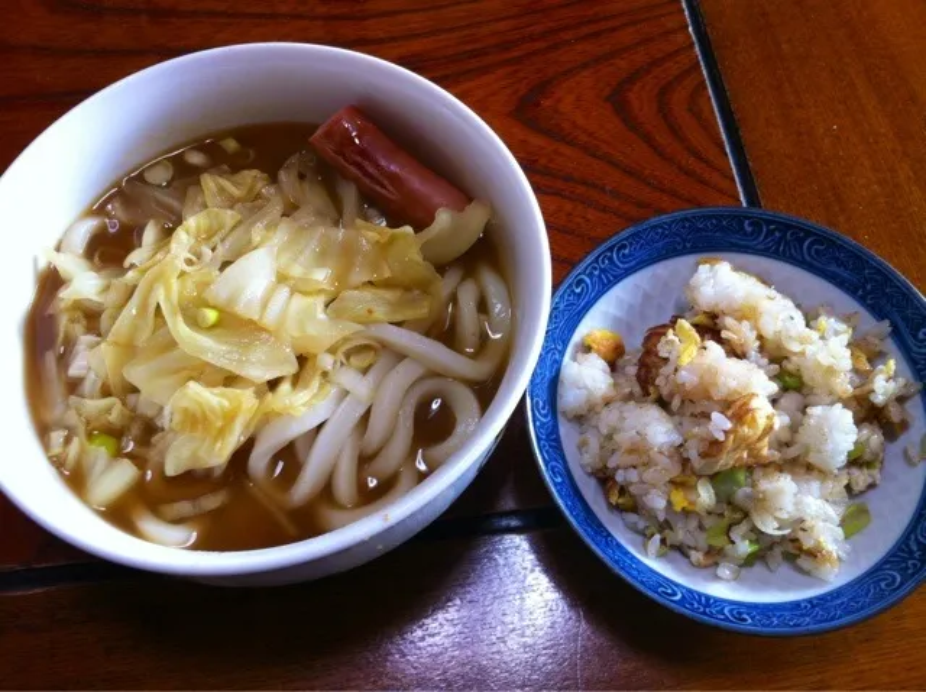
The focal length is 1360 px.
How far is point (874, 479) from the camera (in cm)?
48.9
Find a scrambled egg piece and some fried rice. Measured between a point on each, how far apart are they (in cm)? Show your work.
Scrambled egg piece: at (741, 436), depth ≈ 47.2 cm
Fried rice: at (738, 424), depth ≈ 47.2 cm
Gap in the image plane ≈ 0.4 cm
Depth gap = 47.2 - 47.2 = 0.0 cm
Total distance = √(gap in the image plane² + depth gap²) = √(0.4² + 0.0²) = 0.4 cm
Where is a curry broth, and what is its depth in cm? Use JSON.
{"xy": [242, 501], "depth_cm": 45.5}
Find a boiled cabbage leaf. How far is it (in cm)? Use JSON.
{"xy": [168, 369], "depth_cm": 44.7}
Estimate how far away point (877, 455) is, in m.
0.491
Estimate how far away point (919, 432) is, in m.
0.494
